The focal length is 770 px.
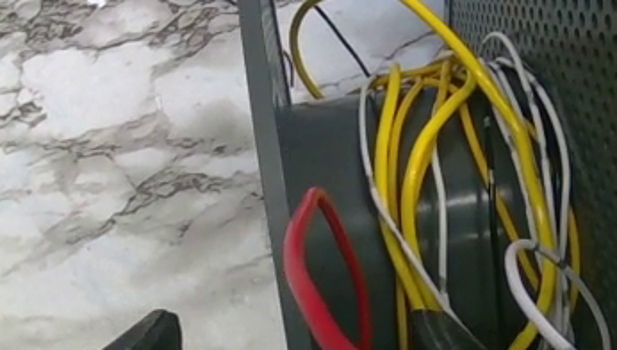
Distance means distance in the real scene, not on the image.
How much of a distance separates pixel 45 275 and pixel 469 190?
209mm

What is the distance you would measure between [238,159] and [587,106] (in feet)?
0.649

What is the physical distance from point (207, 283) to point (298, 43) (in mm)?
109

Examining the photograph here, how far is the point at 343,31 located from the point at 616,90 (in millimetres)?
216

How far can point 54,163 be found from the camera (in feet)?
1.077

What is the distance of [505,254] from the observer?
0.508ft

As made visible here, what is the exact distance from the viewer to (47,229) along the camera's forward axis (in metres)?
0.320

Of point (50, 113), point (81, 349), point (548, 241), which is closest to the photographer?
point (548, 241)

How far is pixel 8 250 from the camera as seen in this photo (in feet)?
1.045

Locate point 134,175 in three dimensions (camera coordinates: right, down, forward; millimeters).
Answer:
(-72, 1, 325)

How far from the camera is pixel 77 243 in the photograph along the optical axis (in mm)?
318

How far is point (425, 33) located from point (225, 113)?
9.2 cm

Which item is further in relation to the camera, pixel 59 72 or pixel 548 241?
pixel 59 72

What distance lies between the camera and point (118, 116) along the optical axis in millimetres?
333

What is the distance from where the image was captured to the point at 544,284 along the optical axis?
155mm

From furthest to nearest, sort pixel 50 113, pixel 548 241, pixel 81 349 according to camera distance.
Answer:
pixel 50 113
pixel 81 349
pixel 548 241

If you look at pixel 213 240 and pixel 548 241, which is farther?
pixel 213 240

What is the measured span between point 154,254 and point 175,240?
1.0 centimetres

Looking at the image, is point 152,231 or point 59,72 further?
point 59,72

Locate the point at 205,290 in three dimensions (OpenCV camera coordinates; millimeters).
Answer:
(-41, 46, 309)

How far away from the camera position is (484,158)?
16.8 cm

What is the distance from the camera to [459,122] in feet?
0.563

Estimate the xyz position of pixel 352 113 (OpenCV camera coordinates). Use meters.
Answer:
(0.010, -0.014, 0.177)
